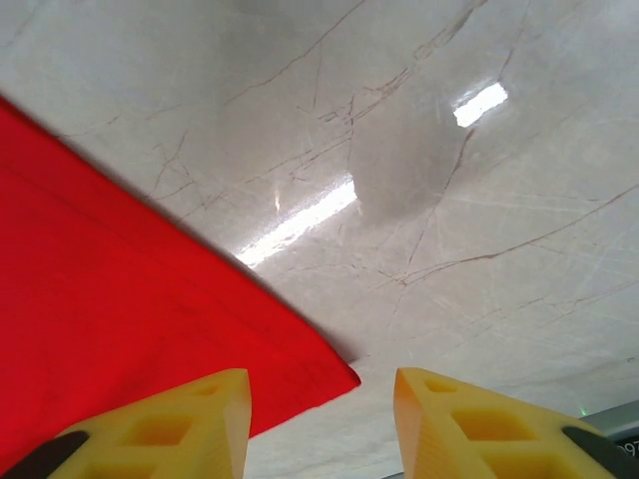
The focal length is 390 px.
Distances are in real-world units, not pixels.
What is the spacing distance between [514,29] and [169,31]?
2.93 inches

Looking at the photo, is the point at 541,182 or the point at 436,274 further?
the point at 436,274

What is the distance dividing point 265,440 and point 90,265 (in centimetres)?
12.2

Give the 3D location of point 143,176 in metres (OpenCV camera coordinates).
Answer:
(-0.046, -0.017, 0.105)

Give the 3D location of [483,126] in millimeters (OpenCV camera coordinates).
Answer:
(42, -28, 96)

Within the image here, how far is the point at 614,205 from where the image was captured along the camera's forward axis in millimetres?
110

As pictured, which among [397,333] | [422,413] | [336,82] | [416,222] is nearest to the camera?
[422,413]

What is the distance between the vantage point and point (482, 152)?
3.95 inches

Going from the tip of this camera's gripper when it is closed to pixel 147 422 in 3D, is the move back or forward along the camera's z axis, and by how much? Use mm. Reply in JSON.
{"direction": "back", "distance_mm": 22}

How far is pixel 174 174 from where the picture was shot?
0.342 feet

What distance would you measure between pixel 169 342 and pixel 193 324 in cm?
1.4

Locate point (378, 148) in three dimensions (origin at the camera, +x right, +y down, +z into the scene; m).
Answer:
(0.016, -0.024, 0.100)

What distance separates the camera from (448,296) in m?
0.132

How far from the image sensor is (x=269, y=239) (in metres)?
0.117

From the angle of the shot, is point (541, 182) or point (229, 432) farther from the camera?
point (541, 182)

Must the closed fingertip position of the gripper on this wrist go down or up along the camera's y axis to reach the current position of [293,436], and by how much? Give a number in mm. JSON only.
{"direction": "down", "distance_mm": 59}

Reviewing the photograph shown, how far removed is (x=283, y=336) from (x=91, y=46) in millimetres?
103

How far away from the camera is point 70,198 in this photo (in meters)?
0.107

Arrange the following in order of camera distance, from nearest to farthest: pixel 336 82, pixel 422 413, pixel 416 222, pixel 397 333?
pixel 422 413, pixel 336 82, pixel 416 222, pixel 397 333

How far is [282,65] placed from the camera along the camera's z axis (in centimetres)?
8.8

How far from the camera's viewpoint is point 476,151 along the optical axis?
3.95 inches

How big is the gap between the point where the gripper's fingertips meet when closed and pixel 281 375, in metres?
0.066

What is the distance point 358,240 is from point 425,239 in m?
0.020

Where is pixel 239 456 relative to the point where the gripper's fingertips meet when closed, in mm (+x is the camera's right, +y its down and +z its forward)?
(-18, 11, -10)

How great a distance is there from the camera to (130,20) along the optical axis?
0.083 metres

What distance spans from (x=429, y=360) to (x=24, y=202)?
14.5 cm

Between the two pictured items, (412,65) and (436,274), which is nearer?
(412,65)
